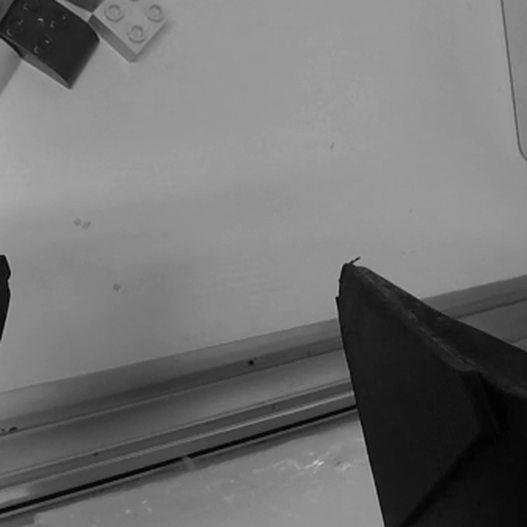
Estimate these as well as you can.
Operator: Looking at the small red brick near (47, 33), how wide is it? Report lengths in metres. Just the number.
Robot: 0.045
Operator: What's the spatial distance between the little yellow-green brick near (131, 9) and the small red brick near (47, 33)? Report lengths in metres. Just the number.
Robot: 0.047
